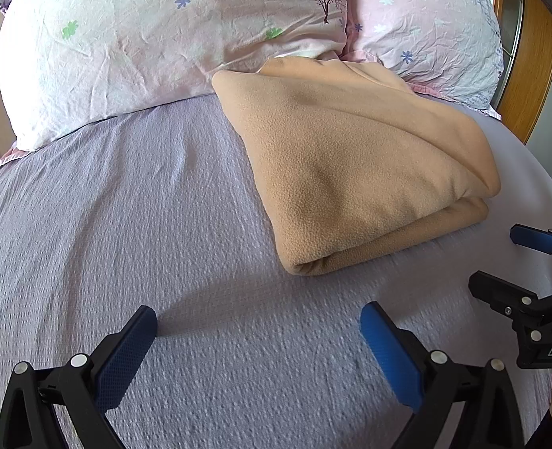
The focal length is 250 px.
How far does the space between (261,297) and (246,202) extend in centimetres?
6.6

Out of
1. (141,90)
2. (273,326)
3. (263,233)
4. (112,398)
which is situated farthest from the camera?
(141,90)

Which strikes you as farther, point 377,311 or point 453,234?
point 453,234

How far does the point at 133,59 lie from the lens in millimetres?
190

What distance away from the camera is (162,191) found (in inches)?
6.48

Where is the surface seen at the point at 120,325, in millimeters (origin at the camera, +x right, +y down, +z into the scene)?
(-81, 52, 102)

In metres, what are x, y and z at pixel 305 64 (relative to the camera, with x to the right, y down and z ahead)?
(0.038, -0.189, 0.245)

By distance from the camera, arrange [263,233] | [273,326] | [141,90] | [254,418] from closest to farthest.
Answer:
[254,418] < [273,326] < [263,233] < [141,90]

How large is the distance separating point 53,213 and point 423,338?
0.934 ft

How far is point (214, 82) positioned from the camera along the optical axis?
21.7cm

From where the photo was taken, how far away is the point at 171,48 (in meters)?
0.201

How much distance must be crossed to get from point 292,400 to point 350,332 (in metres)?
0.044

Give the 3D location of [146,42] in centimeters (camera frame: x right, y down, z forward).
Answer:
(-13.4, -20.1, 18.4)

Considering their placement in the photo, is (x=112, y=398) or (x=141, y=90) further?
(x=141, y=90)

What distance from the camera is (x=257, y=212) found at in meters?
0.155

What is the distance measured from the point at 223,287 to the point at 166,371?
0.053m

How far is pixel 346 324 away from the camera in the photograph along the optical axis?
113 millimetres

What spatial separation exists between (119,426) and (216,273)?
100 millimetres

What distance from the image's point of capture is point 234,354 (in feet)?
0.333

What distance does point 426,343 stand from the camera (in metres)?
0.105

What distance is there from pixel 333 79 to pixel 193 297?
9.73 inches

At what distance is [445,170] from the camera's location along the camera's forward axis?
13.1 cm

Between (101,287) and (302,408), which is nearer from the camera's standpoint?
(302,408)
